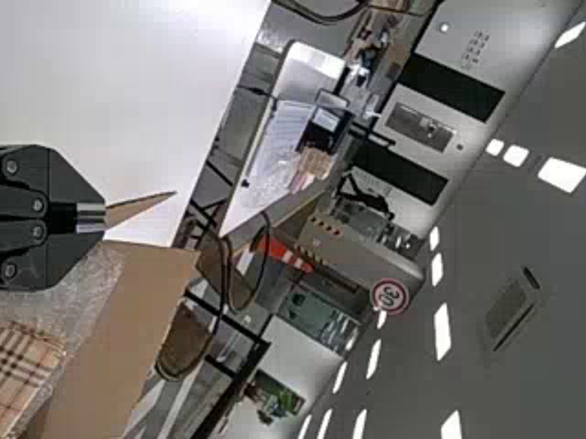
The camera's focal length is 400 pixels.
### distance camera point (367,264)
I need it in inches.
~323.5 in

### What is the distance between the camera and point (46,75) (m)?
~0.289 m

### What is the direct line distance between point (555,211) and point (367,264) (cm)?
~421.1 cm

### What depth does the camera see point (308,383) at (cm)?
~955.1 cm

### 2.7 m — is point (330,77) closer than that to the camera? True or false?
true

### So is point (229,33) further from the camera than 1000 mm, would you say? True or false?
false

